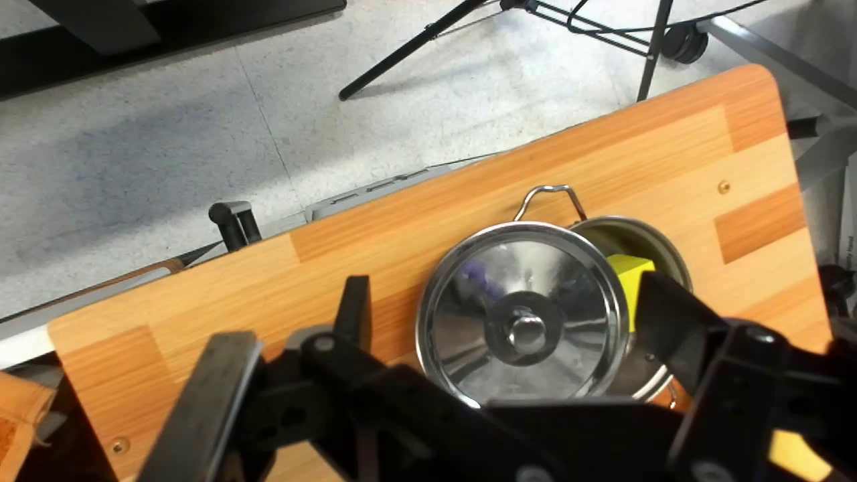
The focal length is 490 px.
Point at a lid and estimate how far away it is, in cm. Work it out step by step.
Pixel: (522, 322)
Opposite edges: (417, 321), (625, 302)
Size in the image = √((625 − 417)² + (321 − 302)²) = 209 px
Physical size ≈ 9.6 cm
Distance from the camera = focal length × physical size / size in the image = 490 × 9.6 / 209 = 22.5 cm
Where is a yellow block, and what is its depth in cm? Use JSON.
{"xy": [629, 265], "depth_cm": 24.6}
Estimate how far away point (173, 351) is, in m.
0.219
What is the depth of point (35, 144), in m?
0.692
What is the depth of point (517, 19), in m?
0.861
